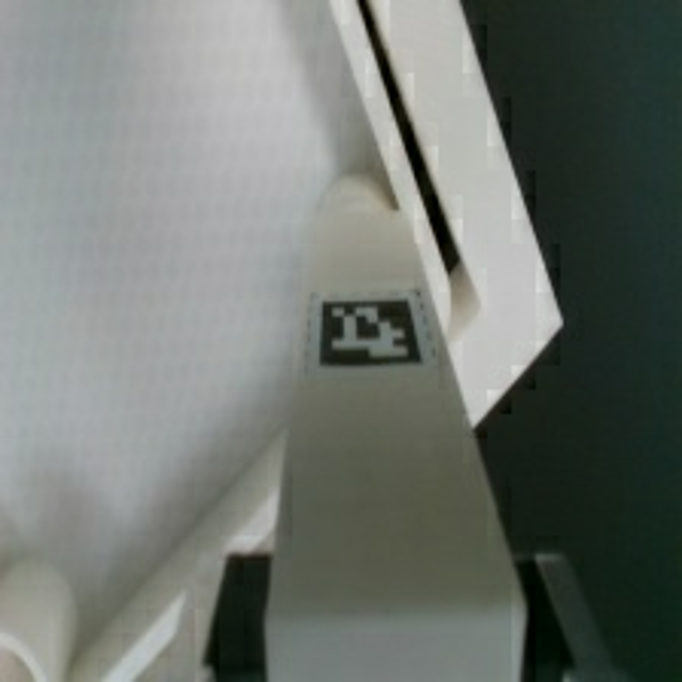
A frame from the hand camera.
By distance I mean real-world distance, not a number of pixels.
Operator: Please compute the straight-line distance between the point at <95, 348> and the point at <31, 205>.
Robot: ~3.6 centimetres.
Operator: What's the camera's distance to the point at <95, 348>?
Robot: ~18.6 centimetres.
Operator: hey which is further back, the point at <95, 643> or the point at <31, 205>
Robot: The point at <95, 643>.
Operator: So how far is the point at <95, 643> from the point at <622, 296>?
Robot: ~23.5 centimetres.
